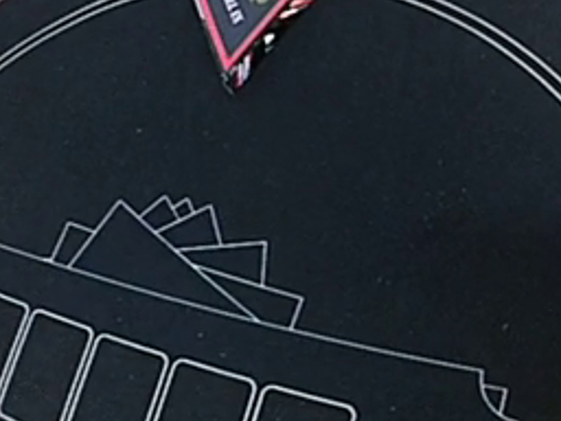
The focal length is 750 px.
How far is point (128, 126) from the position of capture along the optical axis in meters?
0.314

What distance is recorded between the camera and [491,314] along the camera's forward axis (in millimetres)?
226

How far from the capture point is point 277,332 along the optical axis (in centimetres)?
25.0

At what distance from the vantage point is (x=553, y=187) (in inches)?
9.25

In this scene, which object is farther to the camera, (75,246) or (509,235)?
(75,246)

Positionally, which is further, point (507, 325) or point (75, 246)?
point (75, 246)

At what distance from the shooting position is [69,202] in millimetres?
307

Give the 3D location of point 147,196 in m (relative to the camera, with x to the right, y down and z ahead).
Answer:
(-0.053, -0.005, 0.293)

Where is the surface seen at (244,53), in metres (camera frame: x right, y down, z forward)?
(-0.015, -0.062, 0.294)

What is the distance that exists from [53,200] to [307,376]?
0.139m

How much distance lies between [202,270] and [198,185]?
0.036 meters

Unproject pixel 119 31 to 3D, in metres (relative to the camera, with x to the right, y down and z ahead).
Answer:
(-0.078, -0.082, 0.342)

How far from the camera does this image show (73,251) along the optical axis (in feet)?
0.972

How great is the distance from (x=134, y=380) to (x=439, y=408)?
0.356ft

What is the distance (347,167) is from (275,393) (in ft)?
0.276

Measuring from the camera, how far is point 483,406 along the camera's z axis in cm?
21.5

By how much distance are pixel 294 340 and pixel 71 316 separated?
0.094 metres

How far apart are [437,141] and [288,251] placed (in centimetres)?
6.5

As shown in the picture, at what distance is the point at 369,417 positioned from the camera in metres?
0.227

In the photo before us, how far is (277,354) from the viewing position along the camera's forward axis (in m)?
0.247
